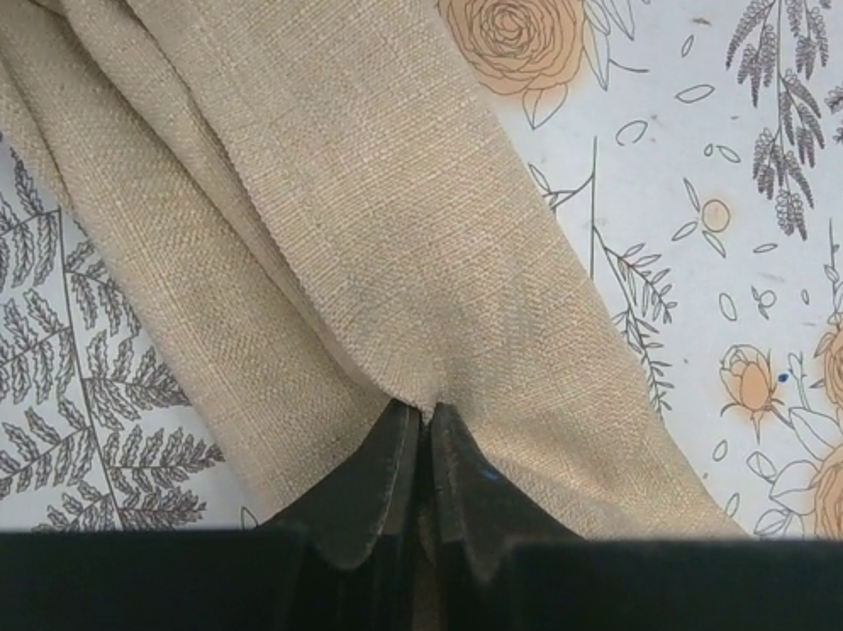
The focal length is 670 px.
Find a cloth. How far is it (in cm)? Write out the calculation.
Position in the image: (250, 109)
Edges: (161, 349), (486, 104)
Span in pixels = sqrt((486 - 161)**2 + (349 - 104)**2) = 407 px
Actual span ~ 8.4 cm
Distance from the camera = focal length * actual span / span in pixels = 670 * 8.4 / 407 = 13.8 cm
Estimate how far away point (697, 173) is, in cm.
18.3
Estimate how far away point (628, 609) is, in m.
0.031
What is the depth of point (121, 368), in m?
0.141
